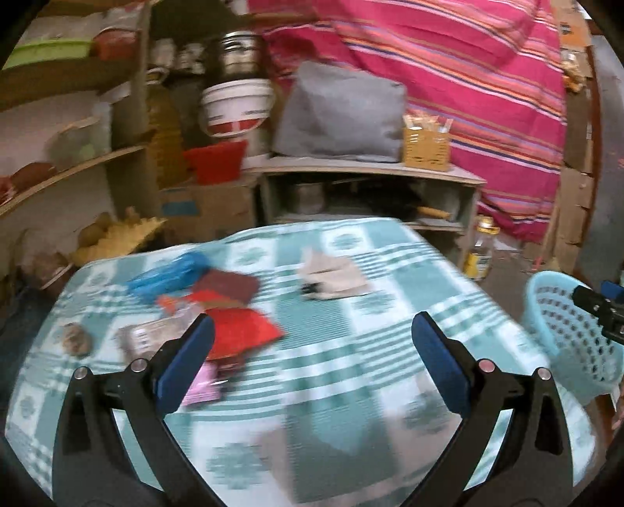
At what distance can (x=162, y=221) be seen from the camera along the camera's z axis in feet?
2.226

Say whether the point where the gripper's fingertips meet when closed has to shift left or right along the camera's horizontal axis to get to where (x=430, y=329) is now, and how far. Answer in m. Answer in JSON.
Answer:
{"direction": "right", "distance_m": 0.050}

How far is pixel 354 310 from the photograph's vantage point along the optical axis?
26.8 centimetres

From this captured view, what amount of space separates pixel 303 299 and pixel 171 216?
64.6cm

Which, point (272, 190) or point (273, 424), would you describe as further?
point (272, 190)

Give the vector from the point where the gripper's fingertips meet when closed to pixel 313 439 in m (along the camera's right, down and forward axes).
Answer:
(0.001, 0.110, 0.010)

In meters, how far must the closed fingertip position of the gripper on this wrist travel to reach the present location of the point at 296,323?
0.134

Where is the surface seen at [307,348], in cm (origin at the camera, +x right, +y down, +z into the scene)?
(-0.5, 9.9, 22.4)

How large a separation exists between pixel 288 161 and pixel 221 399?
2.454 feet

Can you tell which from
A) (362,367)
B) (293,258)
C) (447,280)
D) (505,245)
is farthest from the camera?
(505,245)

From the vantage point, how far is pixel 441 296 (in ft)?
0.881

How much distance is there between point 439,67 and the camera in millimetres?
738

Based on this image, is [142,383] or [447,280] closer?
[142,383]

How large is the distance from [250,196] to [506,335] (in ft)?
2.123

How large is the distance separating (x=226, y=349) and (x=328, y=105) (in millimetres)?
766

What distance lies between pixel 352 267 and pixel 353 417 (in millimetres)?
187

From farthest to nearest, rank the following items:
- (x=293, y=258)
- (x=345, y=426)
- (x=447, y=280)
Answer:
(x=293, y=258) > (x=447, y=280) > (x=345, y=426)

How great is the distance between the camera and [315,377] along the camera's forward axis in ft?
0.634

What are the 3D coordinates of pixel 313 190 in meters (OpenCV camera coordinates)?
(0.007, -0.208, 0.847)

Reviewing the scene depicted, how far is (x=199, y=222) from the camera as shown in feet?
2.312

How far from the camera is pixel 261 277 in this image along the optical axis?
331 millimetres

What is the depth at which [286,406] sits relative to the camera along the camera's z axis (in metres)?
0.168

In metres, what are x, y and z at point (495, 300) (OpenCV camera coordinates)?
(0.882, 0.250, 0.890)

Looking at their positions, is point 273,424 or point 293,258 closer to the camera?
point 273,424

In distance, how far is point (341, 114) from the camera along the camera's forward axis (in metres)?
0.700

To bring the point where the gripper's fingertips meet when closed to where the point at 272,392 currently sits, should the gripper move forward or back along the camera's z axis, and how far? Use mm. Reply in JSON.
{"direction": "forward", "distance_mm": 50}

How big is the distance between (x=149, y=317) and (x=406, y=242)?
0.411 metres
